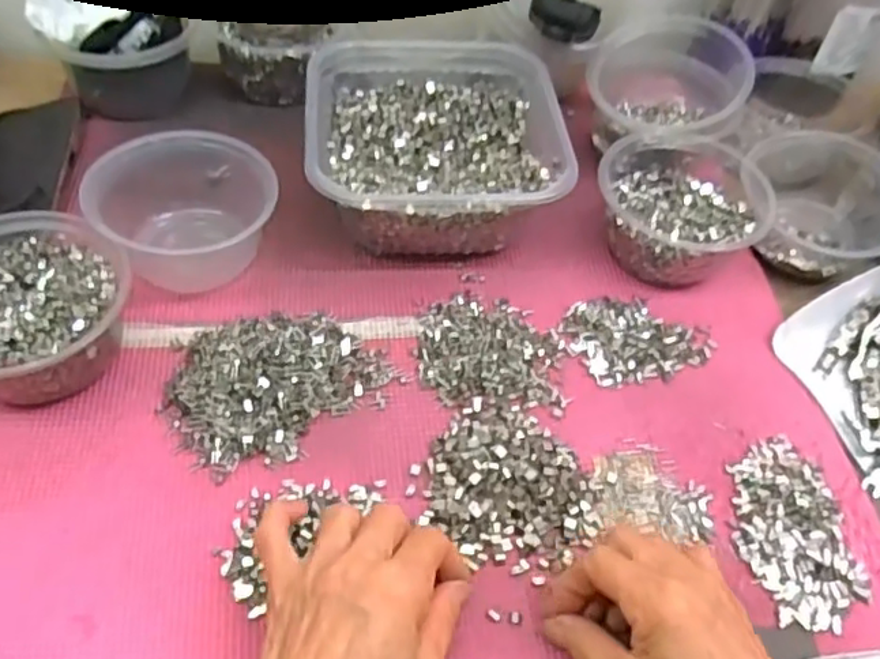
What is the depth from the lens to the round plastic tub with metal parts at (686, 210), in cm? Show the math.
Edge pixels: (604, 209), (776, 209)
Real size across the view ≈ 12.1 cm
Apparent size = 776 − 604 = 172 px
Focal length ≈ 760 px
Distance from the camera = focal length × real size ÷ apparent size = 760 × 12.1 ÷ 172 = 53.5 cm
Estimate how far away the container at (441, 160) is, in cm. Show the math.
Edge pixels: (303, 164), (578, 164)
Real size across the view ≈ 19.8 cm
Apparent size = 578 − 303 = 275 px
Distance from the camera = focal length × real size ÷ apparent size = 760 × 19.8 ÷ 275 = 54.7 cm
